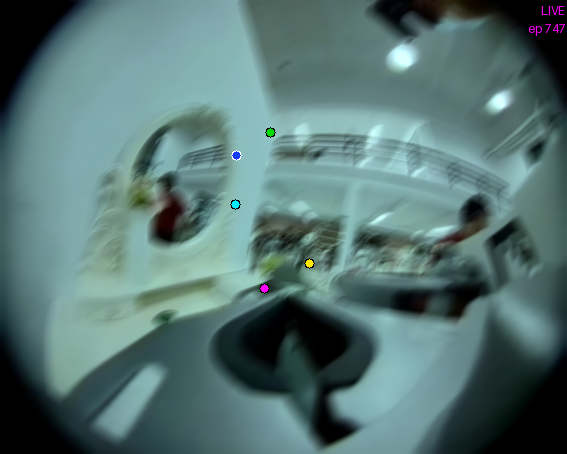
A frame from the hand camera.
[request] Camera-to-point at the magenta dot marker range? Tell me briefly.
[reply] Close to 688 millimetres.
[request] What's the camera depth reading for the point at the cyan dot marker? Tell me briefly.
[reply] I'd say 808 millimetres.
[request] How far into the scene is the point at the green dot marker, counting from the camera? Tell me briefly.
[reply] It's about 1056 millimetres away.
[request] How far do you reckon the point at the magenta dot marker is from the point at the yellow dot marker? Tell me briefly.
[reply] 5070 millimetres
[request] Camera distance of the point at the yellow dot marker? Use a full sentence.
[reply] The camera is 5482 millimetres from the point at the yellow dot marker.
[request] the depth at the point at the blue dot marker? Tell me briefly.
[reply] It's 721 millimetres away.
